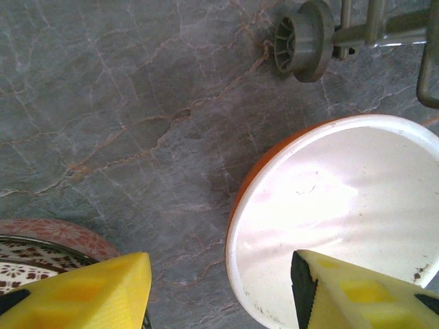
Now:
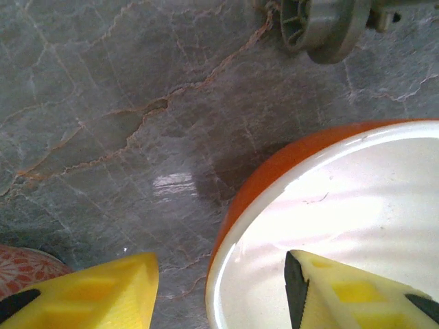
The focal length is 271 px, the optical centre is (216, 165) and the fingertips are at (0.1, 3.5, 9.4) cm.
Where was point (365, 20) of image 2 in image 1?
[331, 52]
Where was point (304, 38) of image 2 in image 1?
[291, 63]
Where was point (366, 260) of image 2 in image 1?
[349, 244]
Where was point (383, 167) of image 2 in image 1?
[356, 162]
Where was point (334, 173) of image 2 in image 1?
[319, 168]
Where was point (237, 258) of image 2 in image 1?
[243, 245]
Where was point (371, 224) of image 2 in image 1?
[350, 211]
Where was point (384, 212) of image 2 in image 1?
[360, 200]
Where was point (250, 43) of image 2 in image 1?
[252, 68]
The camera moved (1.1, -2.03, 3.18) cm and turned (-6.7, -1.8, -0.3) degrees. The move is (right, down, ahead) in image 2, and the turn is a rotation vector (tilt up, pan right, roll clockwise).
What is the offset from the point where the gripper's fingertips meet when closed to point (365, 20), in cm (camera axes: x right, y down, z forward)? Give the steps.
In image 1: (331, 52)
Lens distortion: small
Corrected for the turn = (331, 52) rotated by (6.7, 1.8, 0.3) degrees = (349, 11)
Parallax in x = 349 - 365 = -16 px
Pixels from centre = 349 - 216 = 133 px
Depth = (focal length * move right - pixels from centre * move ahead) / parallax = (271 * 1.1 - 133 * 3.18) / (-16) = (298.1 - 422.94) / (-16) = -124.84 / (-16) = 7.8 cm
Right of the camera = (x - centre x) * depth / focal length = (365 - 216) * 7.8 / 271 = 4.3 cm
Down from the camera = (y - centre y) * depth / focal length = (20 - 165) * 7.8 / 271 = -4.2 cm
From the fingertips = (right, down, depth) - fingertips = (4.3, -4.2, 7.8) - (0.1, 3.5, 9.4) = (4.2, -7.7, -1.6) cm
Would the fingertips close on that exact spot? no
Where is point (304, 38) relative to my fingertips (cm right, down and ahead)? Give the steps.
In image 1: (291, 63)
Lens distortion: small, but the point shifts too little to triangulate reliably
Depth by eye: about 8.4 cm
Right of the camera = (x - centre x) * depth / focal length = (304 - 216) * 8.4 / 271 = 2.7 cm
Down from the camera = (y - centre y) * depth / focal length = (38 - 165) * 8.4 / 271 = -3.9 cm
From the fingertips = (right, down, depth) - fingertips = (2.7, -3.9, 8.4) - (0.1, 3.5, 9.4) = (2.6, -7.4, -1.0) cm
Would the fingertips close on that exact spot? no
